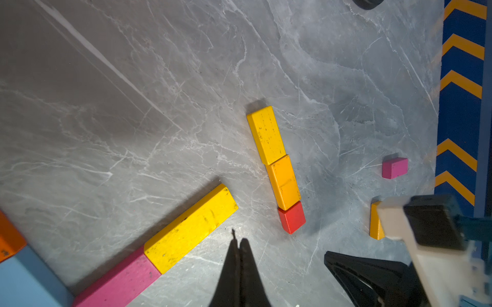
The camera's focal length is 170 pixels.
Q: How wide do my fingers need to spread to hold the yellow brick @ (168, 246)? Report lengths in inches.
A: ~1.3 in.
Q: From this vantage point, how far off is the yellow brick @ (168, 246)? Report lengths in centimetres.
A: ~16.1 cm.
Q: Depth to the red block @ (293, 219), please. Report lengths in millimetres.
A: ~226 mm.
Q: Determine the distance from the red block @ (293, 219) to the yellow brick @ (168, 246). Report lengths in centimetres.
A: ~15.1 cm.
